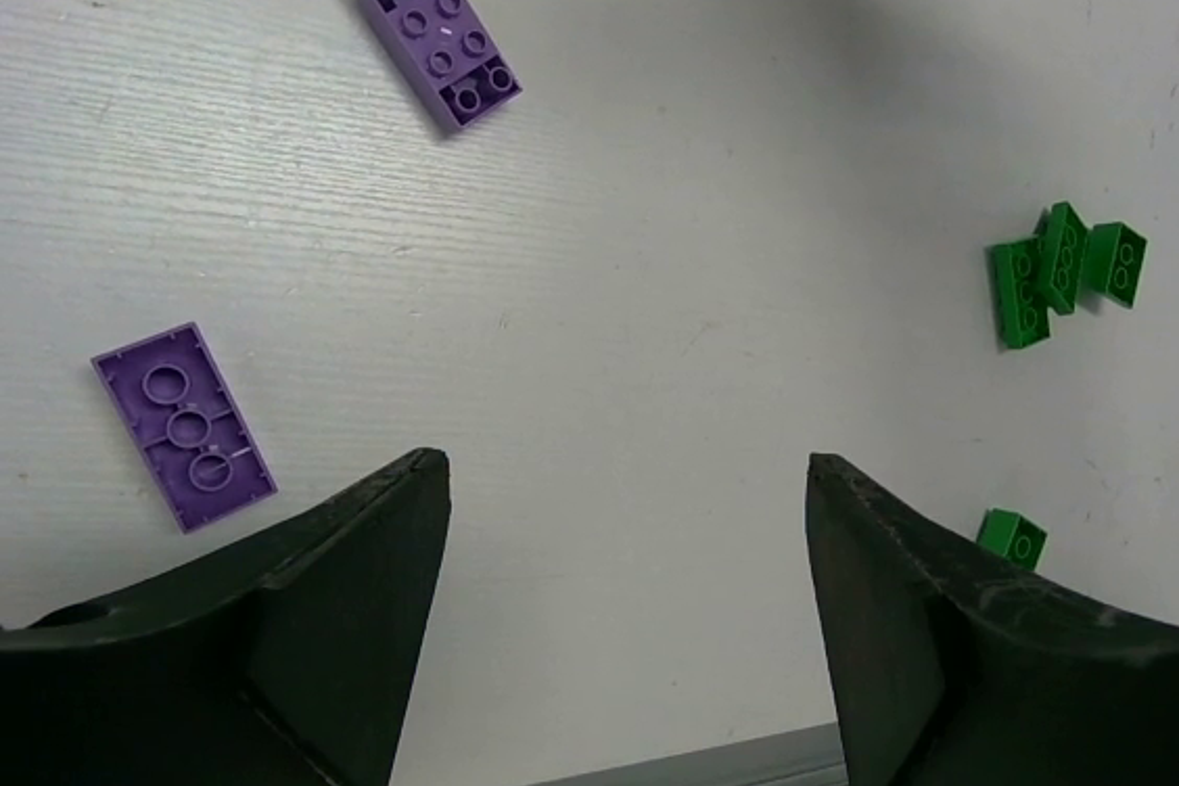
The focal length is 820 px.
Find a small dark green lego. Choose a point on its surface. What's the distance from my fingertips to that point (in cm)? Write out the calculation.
Where the fingertips would meet: pixel (623, 470), depth ≈ 14.9 cm
Small dark green lego: pixel (1010, 536), depth ≈ 48.1 cm
Forward = object depth − fingertip depth = 48.1 − 14.9 = 33.2 cm
Right of the fingertips ≈ 21.6 cm
Down from the fingertips ≈ 7.6 cm
Distance = √(forward² + right² + down²) = √(33.2² + 21.6² + 7.6²) = 40.3 cm
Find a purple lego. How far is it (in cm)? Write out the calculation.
Position in the image: (164, 381)
Opposite edges: (142, 341), (229, 510)
Size in the image = √((229 − 142)² + (510 − 341)²) = 190 px
Actual size ≈ 6.2 cm
Depth = focal length × actual size / size in the image = 820 × 6.2 / 190 = 26.8 cm
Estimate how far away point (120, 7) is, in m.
0.270
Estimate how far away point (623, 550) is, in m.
0.376
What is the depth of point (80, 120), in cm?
26.6
